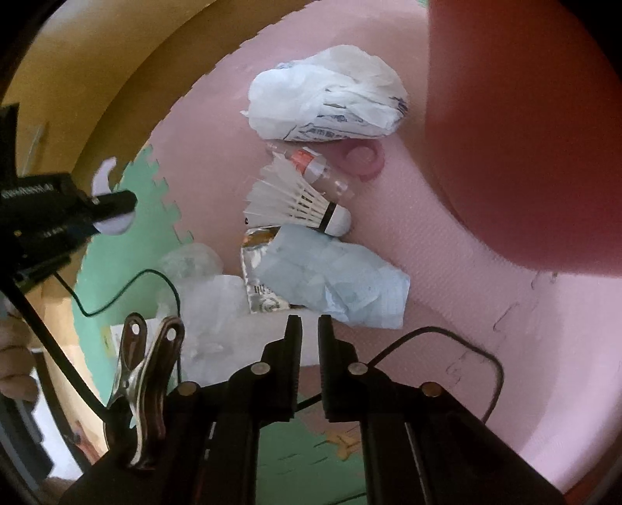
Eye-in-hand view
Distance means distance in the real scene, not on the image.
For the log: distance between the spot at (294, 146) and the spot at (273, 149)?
2.4 cm
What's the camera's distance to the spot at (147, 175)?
31.3 cm
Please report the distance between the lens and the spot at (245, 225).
24.0 cm
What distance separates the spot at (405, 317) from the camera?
18.8 cm
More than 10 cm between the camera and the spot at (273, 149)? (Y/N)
Y
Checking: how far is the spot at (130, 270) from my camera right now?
30.5 cm
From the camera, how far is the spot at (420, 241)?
18.9 cm
